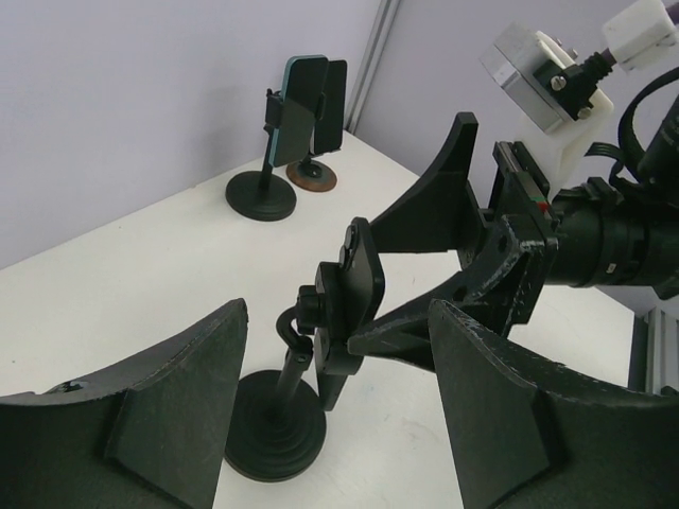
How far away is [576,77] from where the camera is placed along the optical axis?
0.169 metres

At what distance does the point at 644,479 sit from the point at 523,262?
0.133 metres

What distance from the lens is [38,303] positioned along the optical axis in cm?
44.4

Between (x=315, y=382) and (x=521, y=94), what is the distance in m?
0.380

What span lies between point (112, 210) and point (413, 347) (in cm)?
47.3

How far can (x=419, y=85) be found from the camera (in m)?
0.837

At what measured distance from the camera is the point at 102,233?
0.533 metres

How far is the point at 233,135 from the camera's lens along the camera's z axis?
25.92 inches

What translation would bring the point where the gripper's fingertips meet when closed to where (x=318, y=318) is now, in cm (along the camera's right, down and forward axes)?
(-1.4, 2.1, 13.2)

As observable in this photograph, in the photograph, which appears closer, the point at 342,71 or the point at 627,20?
the point at 627,20

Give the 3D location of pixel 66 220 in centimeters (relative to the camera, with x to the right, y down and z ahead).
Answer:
(-32.8, -4.9, 49.1)

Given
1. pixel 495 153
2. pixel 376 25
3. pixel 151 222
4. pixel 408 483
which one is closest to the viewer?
pixel 495 153

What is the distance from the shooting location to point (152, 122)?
0.514 metres

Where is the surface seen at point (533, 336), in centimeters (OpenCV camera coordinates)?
(29.3, 11.5, 63.3)

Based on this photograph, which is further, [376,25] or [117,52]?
[376,25]

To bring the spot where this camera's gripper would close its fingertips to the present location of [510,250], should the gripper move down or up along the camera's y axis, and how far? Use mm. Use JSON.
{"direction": "up", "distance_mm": 22}

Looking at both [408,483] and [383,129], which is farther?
[383,129]

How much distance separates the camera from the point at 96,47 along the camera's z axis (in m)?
0.405

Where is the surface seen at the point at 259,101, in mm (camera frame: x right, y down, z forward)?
(-131, -255, 662)

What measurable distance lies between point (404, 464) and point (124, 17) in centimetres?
54.2

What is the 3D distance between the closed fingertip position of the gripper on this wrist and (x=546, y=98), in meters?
0.129

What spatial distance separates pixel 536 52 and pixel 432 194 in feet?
0.394

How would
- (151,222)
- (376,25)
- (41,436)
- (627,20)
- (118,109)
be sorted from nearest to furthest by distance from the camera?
1. (41,436)
2. (627,20)
3. (118,109)
4. (151,222)
5. (376,25)

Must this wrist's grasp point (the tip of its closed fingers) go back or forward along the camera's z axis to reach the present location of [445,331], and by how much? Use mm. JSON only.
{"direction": "back", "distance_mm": 22}

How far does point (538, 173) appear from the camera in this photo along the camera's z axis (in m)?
0.207

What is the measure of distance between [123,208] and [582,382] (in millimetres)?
593

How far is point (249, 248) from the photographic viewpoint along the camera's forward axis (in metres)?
0.591
